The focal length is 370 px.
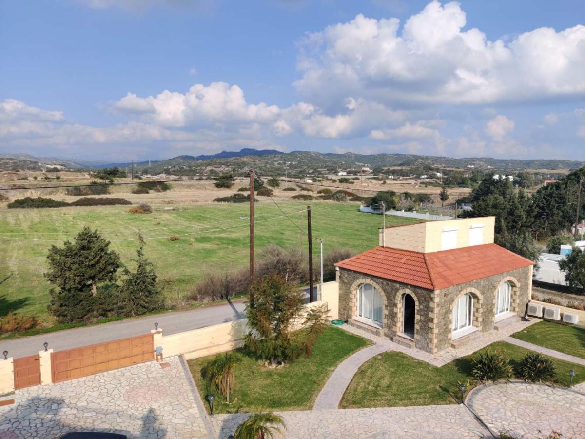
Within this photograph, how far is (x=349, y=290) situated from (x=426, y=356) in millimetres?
5153

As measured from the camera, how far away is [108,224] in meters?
47.6

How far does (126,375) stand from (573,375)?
16.3 m

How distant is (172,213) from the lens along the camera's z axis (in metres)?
56.7

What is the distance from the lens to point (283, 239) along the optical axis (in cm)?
4291

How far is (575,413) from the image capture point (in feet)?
39.0

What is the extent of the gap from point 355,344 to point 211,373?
6.80m

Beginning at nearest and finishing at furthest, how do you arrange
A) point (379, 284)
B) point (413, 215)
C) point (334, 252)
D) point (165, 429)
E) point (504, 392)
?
point (165, 429) → point (504, 392) → point (379, 284) → point (334, 252) → point (413, 215)

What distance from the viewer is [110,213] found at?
2158 inches

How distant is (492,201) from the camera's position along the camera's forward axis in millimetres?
46750

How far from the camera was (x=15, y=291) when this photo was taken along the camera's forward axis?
973 inches

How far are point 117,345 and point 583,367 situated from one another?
1859cm

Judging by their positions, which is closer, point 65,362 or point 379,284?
point 65,362

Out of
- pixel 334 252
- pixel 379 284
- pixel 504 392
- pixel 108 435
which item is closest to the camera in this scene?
pixel 108 435

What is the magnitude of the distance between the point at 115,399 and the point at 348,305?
38.3ft

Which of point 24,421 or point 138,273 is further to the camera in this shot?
point 138,273

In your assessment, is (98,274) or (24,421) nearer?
(24,421)

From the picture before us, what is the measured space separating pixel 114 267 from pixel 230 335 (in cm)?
839

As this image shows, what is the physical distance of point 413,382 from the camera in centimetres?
1391

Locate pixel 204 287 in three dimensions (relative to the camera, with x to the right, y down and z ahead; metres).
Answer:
(-5.82, 4.47, 24.62)

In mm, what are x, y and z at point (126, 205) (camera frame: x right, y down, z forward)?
(-27509, -2303, 62094)

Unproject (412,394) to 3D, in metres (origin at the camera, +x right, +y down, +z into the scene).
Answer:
(4.21, 6.15, 13.19)

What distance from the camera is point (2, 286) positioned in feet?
83.9
